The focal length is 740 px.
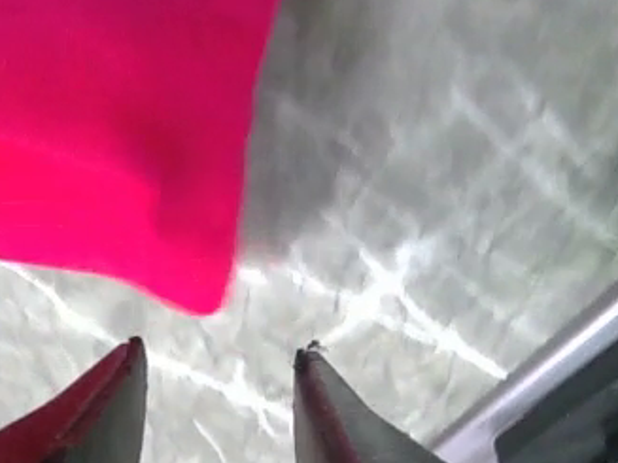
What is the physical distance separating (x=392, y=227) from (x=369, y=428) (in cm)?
7.0

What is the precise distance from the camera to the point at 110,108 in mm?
134

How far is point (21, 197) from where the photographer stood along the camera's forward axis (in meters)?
0.148

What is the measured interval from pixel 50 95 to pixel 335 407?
7.5 centimetres

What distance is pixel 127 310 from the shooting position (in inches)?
7.25

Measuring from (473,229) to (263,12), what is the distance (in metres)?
0.070

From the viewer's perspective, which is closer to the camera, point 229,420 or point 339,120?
point 339,120

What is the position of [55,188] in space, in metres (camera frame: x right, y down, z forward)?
(-0.051, -0.009, 0.147)

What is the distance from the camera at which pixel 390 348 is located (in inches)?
7.81

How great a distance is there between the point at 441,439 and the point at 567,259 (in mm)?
87

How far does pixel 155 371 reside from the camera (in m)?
0.204

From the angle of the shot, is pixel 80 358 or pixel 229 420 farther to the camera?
pixel 229 420

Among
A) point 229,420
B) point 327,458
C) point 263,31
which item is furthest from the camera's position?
point 229,420

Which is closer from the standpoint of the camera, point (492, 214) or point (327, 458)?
point (327, 458)

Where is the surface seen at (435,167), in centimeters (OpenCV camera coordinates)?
(2.5, -1.3, 15.2)

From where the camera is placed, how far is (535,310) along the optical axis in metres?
0.188

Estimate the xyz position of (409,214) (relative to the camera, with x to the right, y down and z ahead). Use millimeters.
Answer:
(21, -3, 162)

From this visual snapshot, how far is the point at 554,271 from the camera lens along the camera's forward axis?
6.97 inches

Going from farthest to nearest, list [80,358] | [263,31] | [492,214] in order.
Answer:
[80,358] > [492,214] > [263,31]

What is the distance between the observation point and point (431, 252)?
0.560 feet

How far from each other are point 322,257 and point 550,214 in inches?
1.98

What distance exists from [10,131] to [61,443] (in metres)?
0.070

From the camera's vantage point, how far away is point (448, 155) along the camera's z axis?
15.0cm
